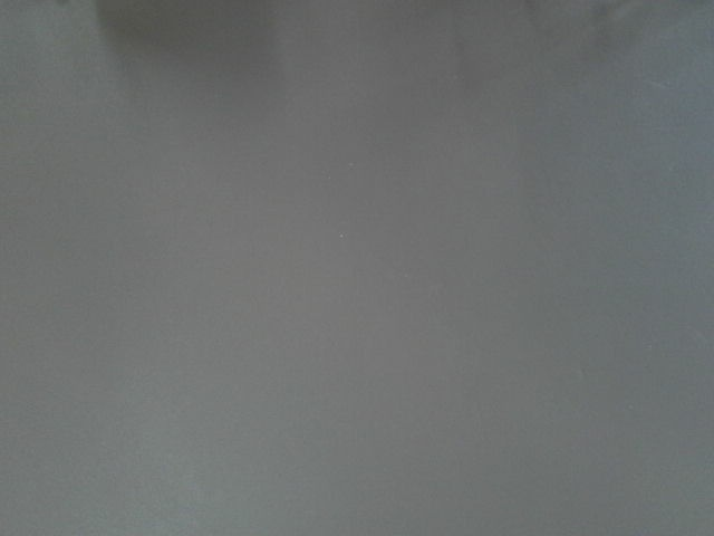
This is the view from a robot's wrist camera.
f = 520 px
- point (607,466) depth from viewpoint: 0.35 m
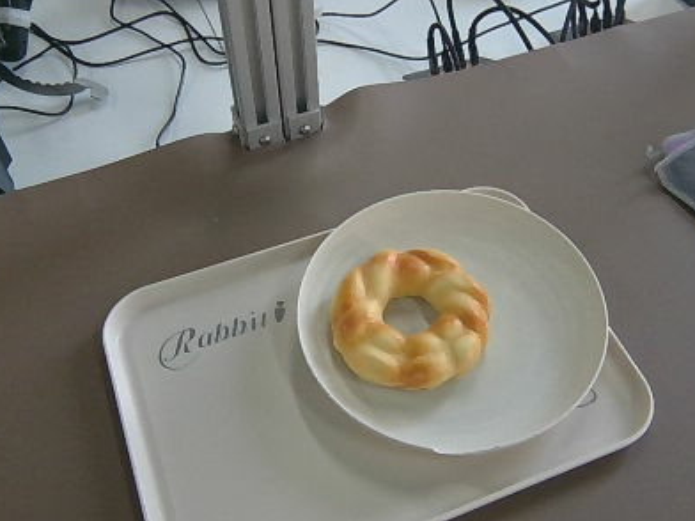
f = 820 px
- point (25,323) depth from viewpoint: 0.60 m
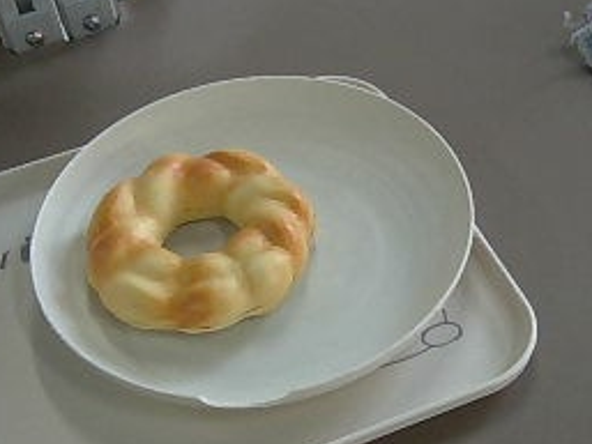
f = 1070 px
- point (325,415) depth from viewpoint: 0.44 m
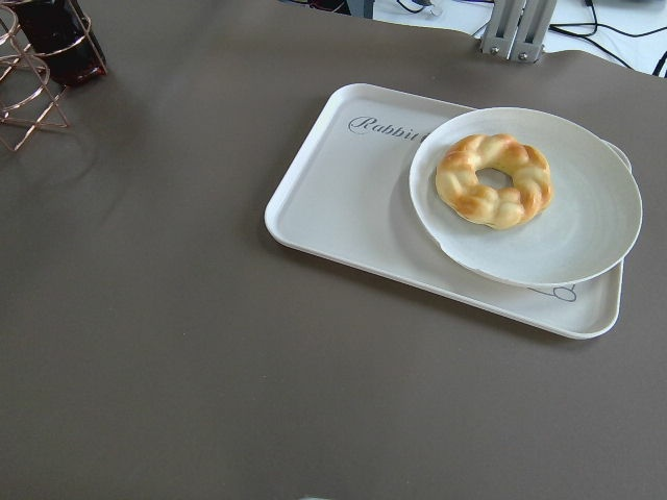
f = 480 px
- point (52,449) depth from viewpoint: 0.35 m
